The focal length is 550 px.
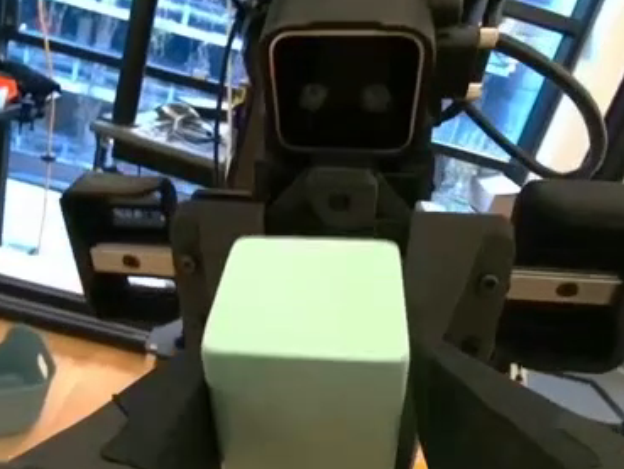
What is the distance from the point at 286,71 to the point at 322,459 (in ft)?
0.381

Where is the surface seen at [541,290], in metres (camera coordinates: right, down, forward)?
(0.077, 0.019, 0.189)

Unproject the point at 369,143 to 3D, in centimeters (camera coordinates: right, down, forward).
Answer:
(1.8, -3.0, 18.2)

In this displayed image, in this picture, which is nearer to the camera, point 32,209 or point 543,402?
point 543,402

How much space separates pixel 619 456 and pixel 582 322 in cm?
14.7

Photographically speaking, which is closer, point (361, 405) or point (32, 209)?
point (361, 405)

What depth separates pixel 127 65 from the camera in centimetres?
107.5

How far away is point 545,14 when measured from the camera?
3.268 m

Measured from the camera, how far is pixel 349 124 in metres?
0.178

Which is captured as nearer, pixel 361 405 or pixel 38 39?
pixel 361 405

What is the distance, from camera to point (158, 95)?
3.113 metres

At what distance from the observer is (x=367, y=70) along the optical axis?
0.549 ft

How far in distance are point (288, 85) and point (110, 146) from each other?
1003 mm

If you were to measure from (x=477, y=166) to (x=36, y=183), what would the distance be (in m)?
2.696

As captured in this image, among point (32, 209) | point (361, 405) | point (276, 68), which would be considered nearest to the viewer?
point (361, 405)

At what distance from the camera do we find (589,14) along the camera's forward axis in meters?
3.229

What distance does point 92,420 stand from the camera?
6.6 centimetres

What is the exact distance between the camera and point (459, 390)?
82mm

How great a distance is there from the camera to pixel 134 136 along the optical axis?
1056 millimetres

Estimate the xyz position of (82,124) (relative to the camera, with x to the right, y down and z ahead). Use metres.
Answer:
(-1.379, -0.658, 3.210)

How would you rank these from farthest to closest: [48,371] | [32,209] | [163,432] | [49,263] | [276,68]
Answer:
[32,209]
[49,263]
[48,371]
[276,68]
[163,432]

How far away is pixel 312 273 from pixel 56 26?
11.621 feet

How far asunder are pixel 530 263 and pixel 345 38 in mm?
96
